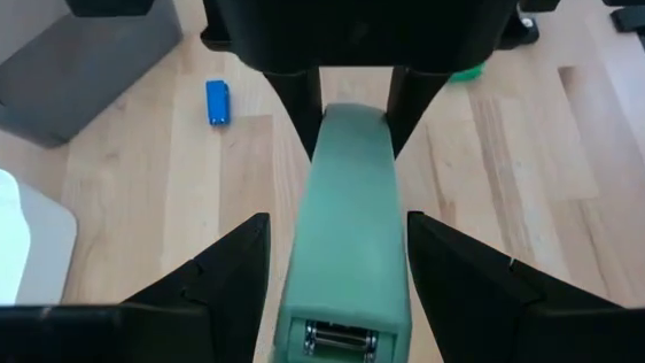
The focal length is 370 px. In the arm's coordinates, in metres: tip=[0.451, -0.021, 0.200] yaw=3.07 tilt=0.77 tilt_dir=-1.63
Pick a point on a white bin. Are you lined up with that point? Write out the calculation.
White bin: at (5, 231)
Where the gripper would land, going straight down: (337, 224)
Offset right in the image ~ -0.265 m
Offset up in the image ~ 0.045 m
Image right, in the arm's axes = (cos(yaw), sin(yaw)) = (cos(3.07), sin(3.07)) = (-0.997, 0.072)
Image up, in the arm's axes = (-sin(yaw), cos(yaw)) = (-0.072, -0.997)
Move = offset right * image right + offset up * image up = -0.265 * (-0.997, 0.072) + 0.045 * (-0.072, -0.997) = (0.261, -0.064) m
New position = tip + move = (0.451, -0.021) + (0.261, -0.064) = (0.712, -0.085) m
Length of the move = sqrt(0.261**2 + (-0.064)**2) = 0.269 m
Lined up (within 0.02 m)? 0.269 >= 0.02, so no
